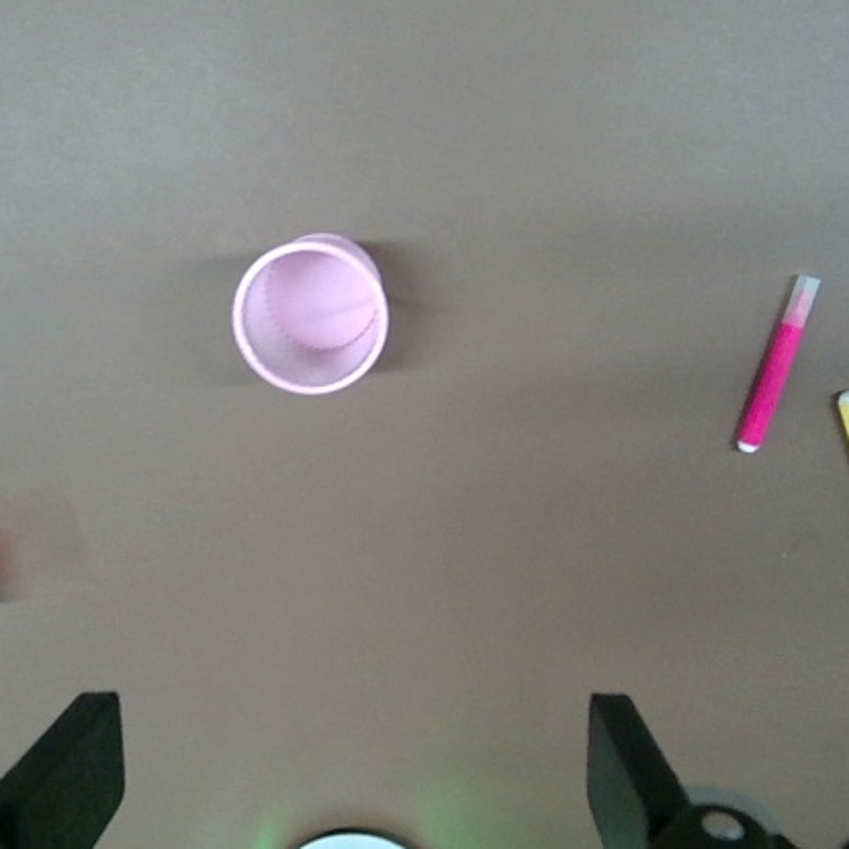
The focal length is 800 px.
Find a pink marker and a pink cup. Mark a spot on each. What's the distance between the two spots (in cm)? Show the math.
Pink marker: pixel (788, 334), depth ≈ 56.5 cm
Pink cup: pixel (309, 318), depth ≈ 55.4 cm
Gap in the image plane ≈ 34.1 cm
Depth gap = 56.5 - 55.4 = 1.1 cm
Straight-line distance = √(gap in the image plane² + depth gap²) = √(34.1² + 1.1²) = 34.1 cm
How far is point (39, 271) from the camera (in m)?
0.55
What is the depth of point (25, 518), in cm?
60.7
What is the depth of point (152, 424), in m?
0.58
